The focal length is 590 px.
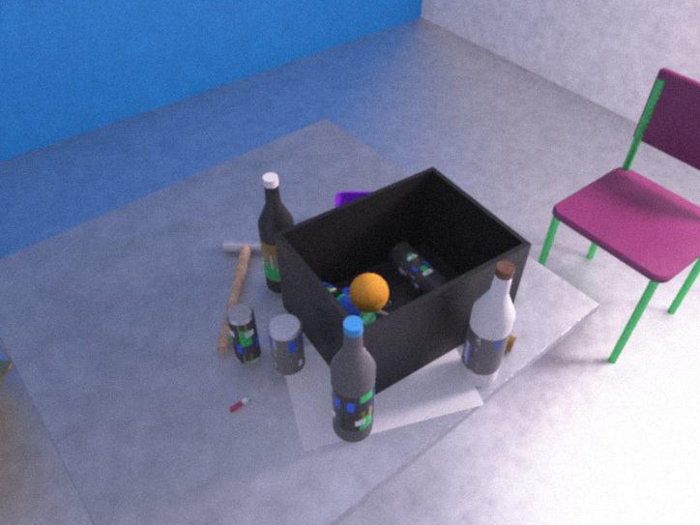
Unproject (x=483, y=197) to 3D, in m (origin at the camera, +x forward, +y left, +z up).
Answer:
(2.790, -0.634, 0.307)

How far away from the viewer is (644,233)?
193.4cm

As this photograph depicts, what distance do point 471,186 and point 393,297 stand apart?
1663 millimetres

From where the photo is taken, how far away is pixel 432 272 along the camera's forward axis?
1.300m

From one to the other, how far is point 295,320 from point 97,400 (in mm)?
420

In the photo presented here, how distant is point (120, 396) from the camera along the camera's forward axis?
1151 mm

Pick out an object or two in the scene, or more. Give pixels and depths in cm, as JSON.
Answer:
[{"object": "bottle", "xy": [353, 385], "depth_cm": 94.9}, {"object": "can", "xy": [244, 333], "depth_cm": 113.0}, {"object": "hammer", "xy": [236, 283], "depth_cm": 132.8}]

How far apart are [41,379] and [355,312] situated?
2.123ft

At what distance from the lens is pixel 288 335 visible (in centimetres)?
110.3

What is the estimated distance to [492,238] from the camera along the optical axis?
1.213 meters

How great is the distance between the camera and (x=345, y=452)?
1070mm

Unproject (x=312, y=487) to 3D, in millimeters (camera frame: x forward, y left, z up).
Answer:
(1024, 65, -392)

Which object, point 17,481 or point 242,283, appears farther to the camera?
point 17,481

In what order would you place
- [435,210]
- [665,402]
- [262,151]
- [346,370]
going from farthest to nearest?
[665,402] > [262,151] > [435,210] > [346,370]

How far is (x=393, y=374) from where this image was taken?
1143 millimetres

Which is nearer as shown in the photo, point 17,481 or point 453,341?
point 453,341

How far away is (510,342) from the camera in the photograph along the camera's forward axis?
1.206 meters

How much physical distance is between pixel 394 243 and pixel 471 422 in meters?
0.867
